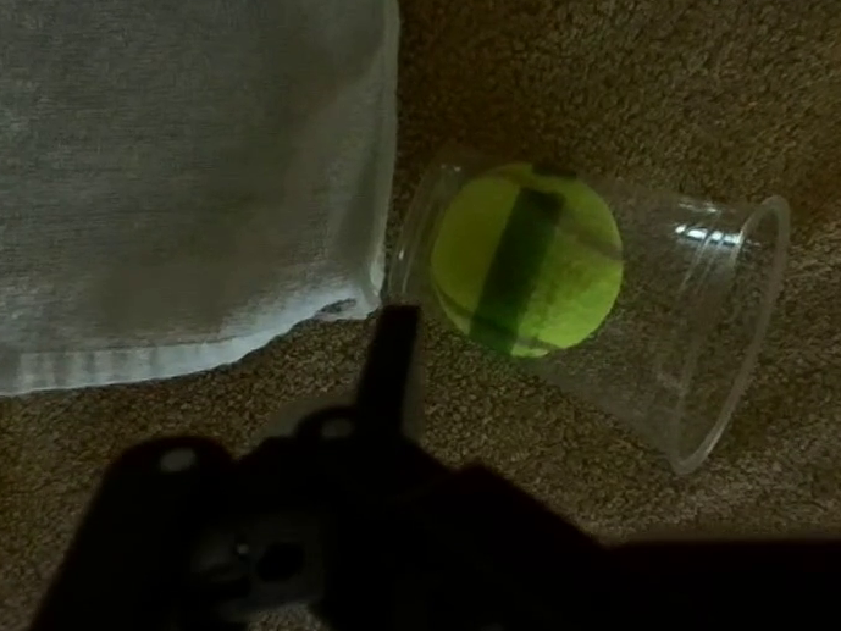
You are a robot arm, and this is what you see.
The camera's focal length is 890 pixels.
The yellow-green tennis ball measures 0.062 metres across.
